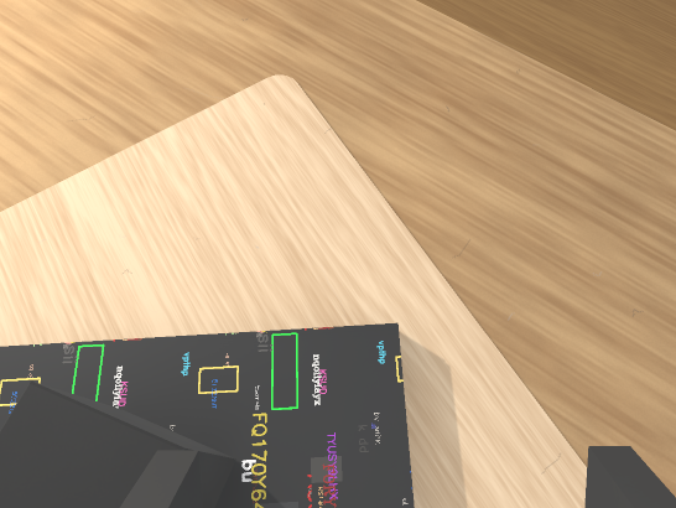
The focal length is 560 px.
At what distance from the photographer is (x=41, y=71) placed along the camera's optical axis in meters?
0.306

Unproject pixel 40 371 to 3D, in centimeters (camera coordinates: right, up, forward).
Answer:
(-11.9, -4.7, 23.1)

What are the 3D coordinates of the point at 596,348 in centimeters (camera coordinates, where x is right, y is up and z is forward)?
(11.0, -4.0, 23.6)

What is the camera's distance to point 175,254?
0.260 meters

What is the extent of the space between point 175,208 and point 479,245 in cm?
14.4

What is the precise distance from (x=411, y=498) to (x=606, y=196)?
0.164 metres

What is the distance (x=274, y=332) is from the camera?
0.232 m

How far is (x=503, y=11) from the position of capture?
1.216m

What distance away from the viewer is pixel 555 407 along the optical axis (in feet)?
0.748

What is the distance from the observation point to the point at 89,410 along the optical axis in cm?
15.8

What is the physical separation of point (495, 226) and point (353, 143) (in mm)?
81

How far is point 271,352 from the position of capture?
229mm

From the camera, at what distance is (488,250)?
0.255 metres

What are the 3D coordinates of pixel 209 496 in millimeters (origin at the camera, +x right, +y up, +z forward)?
(-44, -82, 195)

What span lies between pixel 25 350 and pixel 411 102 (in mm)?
210

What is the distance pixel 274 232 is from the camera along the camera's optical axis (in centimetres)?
26.2
